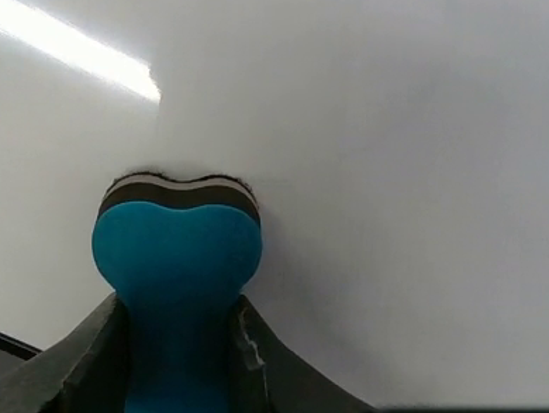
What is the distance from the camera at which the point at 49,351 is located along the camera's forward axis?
0.10 m

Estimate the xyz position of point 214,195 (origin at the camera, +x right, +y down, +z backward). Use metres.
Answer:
(-0.014, -0.002, -0.124)

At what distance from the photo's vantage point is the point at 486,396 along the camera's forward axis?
0.19 meters

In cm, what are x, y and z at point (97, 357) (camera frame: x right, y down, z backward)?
(-3.2, 2.8, -9.7)

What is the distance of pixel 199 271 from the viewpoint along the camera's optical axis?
122 mm

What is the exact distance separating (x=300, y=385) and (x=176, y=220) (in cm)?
4.7

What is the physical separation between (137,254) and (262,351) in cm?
3.7

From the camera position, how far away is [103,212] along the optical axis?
11.7 cm

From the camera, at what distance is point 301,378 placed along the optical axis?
0.294 feet

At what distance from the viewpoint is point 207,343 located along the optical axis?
0.428 ft

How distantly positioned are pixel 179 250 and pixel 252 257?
0.02 metres

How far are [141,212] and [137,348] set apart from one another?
0.04m

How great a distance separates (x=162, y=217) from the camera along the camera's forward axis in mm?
117

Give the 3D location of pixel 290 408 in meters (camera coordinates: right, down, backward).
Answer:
(0.002, 0.028, -0.075)

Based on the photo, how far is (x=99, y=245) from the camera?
0.12 meters

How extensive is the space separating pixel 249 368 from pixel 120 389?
0.105ft

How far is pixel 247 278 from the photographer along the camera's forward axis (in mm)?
126
